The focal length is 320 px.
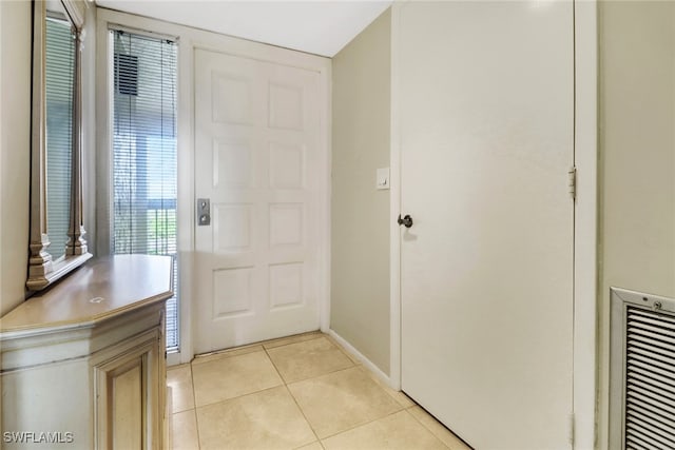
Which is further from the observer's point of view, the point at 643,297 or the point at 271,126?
the point at 271,126

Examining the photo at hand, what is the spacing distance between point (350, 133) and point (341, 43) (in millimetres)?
667

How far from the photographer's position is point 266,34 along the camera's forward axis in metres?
2.17

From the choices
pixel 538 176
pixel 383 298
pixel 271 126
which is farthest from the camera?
pixel 271 126

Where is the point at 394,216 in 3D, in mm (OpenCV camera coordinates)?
(322, -47, 1789)

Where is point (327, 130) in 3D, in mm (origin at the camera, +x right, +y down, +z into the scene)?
(-79, -746, 2508)

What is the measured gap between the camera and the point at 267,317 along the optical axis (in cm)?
242

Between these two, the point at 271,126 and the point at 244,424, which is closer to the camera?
the point at 244,424

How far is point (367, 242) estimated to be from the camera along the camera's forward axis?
2.07 metres

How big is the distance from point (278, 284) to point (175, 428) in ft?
3.71

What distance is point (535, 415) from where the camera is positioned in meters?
1.12

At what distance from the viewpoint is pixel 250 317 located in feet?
7.75

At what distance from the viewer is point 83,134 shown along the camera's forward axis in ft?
5.34

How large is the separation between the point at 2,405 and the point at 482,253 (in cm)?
145

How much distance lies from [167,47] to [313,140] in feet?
3.70

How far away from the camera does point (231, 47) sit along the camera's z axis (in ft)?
7.23

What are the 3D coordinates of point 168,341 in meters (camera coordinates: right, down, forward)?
(-1.12, 0.77, 2.11)

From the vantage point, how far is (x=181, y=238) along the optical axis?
2.10 meters

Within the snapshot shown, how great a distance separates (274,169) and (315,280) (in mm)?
941

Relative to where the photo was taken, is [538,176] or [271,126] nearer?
[538,176]

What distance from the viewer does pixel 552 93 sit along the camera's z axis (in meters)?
1.04

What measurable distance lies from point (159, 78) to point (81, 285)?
5.19ft

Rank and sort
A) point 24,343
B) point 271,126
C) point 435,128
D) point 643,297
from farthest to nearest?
1. point 271,126
2. point 435,128
3. point 643,297
4. point 24,343
